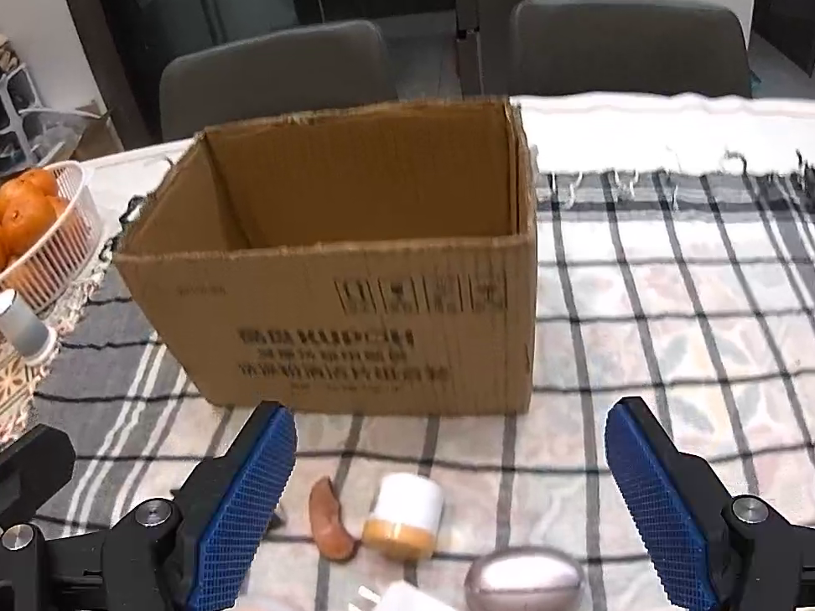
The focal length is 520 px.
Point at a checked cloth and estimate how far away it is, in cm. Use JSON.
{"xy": [750, 304], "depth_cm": 36.5}
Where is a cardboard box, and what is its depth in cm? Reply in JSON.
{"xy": [331, 259], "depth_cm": 22.8}
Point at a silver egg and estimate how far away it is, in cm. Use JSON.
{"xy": [522, 592], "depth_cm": 22.1}
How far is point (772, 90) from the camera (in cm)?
216.0
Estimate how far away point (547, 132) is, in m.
0.578
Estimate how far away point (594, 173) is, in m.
0.504
